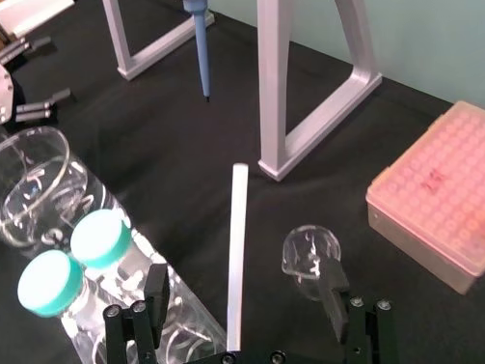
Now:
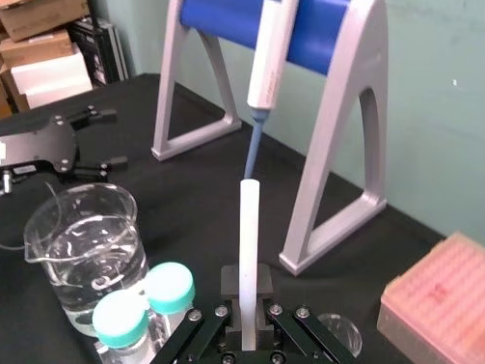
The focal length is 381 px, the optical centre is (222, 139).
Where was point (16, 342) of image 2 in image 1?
[9, 296]
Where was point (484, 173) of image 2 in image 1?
out of view
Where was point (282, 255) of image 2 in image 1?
[261, 162]
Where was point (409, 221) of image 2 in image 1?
[409, 94]
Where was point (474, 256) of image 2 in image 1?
[481, 126]
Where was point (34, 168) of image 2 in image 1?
out of view
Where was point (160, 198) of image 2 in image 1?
[132, 122]
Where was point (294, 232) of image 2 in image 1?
[266, 136]
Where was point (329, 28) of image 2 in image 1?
out of view
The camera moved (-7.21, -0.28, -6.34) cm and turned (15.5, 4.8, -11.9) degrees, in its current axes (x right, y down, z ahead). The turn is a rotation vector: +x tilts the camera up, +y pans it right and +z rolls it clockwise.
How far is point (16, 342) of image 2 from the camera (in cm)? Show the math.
In image 1: (9, 296)
Lens distortion: small
Without the rotation = (9, 296) rotated by (-15.5, -4.8, 11.9) degrees = (-120, 384)
Parallax in x = -120 − 16 = -136 px
Pixels from centre = -120 − 222 = -342 px
Depth = (focal length × move right − pixels from centre × move ahead) ÷ parallax = (381 × (-7.21) − (-342) × (-6.34)) ÷ (-136) = (-2747.01 − 2168.28) ÷ (-136) = -4915.29 ÷ (-136) = 36.1 cm
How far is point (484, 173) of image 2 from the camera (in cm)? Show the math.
In image 1: out of view, so can't triangulate
Estimated depth ≈ 63.4 cm
